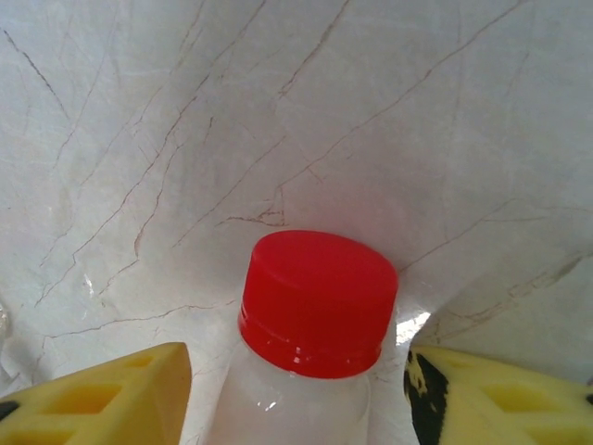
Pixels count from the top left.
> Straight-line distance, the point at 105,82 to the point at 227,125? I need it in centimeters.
I get 4.0 cm.
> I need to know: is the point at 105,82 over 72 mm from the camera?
Yes
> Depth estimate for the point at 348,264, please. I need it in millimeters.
About 71 mm.
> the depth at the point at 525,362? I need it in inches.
3.1 in from the camera.
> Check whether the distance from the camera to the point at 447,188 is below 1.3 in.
No
